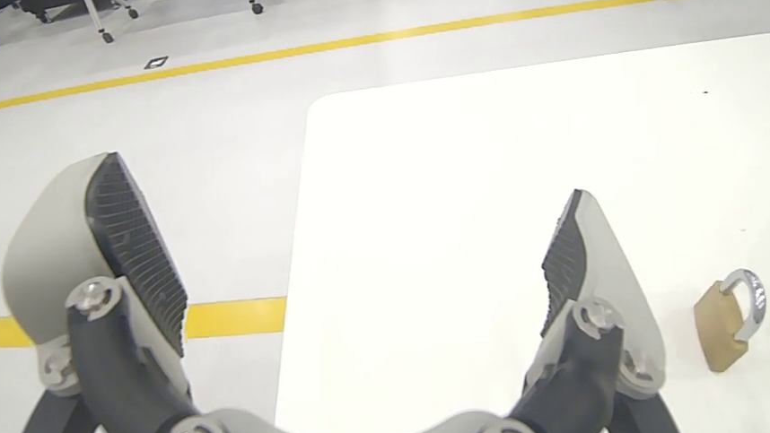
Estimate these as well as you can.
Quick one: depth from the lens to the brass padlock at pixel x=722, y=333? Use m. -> That's 0.237 m.
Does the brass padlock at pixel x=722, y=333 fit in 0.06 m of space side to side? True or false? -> true
